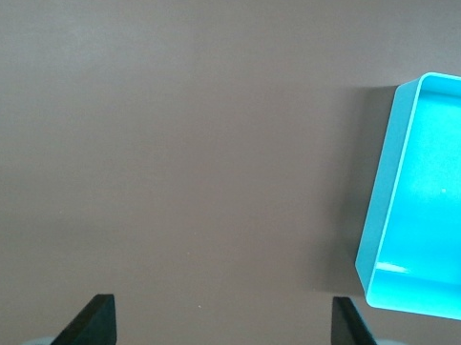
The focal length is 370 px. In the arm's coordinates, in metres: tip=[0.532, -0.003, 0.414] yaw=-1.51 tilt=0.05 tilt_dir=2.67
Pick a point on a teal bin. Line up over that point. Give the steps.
Teal bin: pixel (385, 197)
Going straight down, the gripper lands at: (248, 168)
Gap right in the picture ≈ 0.186 m
Gap up in the picture ≈ -0.030 m
Picture right, in the arm's axes = (cos(yaw), sin(yaw)) = (cos(-1.51), sin(-1.51)) = (0.061, -0.998)
Picture up, in the arm's axes = (-sin(yaw), cos(yaw)) = (0.998, 0.061)
Move = gap right * picture right + gap up * picture up = 0.186 * (0.061, -0.998) + (-0.030) * (0.998, 0.061) = (-0.019, -0.187) m
Goal = tip + move = (0.532, -0.003) + (-0.019, -0.187) = (0.513, -0.190) m
Distance to move = sqrt((-0.019)^2 + (-0.187)^2) = 0.188 m
Lined up before the move (within 0.02 m)? 0.188 >= 0.02, so no
